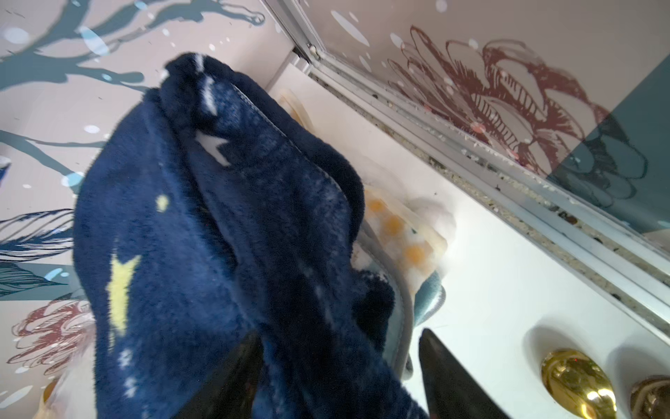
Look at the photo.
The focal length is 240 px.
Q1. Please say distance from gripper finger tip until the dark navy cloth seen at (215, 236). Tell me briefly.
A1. 9 centimetres, roughly.

